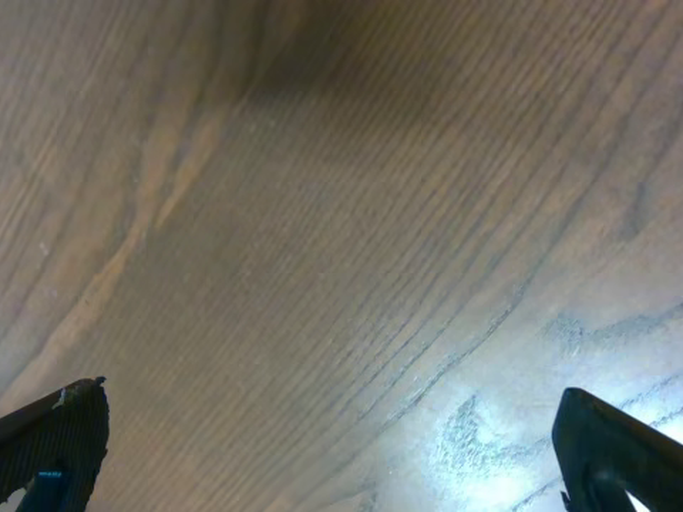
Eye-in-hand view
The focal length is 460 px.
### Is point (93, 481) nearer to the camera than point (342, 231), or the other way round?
Point (93, 481).

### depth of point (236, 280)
I'd estimate 24.7 centimetres.

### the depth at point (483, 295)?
21.8 centimetres, roughly.

